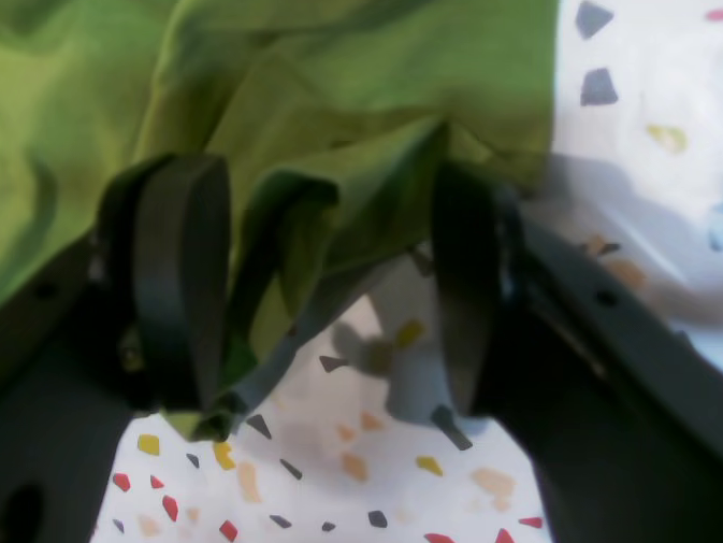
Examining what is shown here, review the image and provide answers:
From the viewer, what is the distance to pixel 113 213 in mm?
83

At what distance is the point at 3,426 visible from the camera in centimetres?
6.3

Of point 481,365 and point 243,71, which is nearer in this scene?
point 481,365

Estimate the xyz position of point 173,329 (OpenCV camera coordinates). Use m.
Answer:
(-0.027, 0.008, 0.082)

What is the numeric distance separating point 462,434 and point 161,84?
122mm

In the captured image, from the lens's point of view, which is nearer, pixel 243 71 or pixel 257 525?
pixel 243 71

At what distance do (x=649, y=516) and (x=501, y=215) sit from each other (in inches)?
1.63

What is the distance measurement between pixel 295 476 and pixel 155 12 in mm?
149

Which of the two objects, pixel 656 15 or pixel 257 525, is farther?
pixel 257 525

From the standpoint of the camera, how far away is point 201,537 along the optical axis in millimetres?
233

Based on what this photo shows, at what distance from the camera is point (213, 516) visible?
0.225 m

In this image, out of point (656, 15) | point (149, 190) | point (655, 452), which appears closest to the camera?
point (655, 452)

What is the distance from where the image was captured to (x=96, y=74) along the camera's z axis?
0.145 m

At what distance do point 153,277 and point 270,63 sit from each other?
0.222 feet

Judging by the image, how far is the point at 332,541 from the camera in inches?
8.10

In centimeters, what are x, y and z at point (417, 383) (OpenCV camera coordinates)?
(1.5, 3.1, 16.9)

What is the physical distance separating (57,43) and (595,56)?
0.426 ft

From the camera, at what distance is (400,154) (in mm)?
124

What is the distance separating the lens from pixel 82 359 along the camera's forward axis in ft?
0.255

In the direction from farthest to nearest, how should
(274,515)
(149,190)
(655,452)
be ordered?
1. (274,515)
2. (149,190)
3. (655,452)

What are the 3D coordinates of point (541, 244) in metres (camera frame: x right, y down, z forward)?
(0.026, -0.004, 0.088)

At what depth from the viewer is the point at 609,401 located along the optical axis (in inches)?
2.74

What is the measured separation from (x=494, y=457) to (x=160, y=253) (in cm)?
12.2
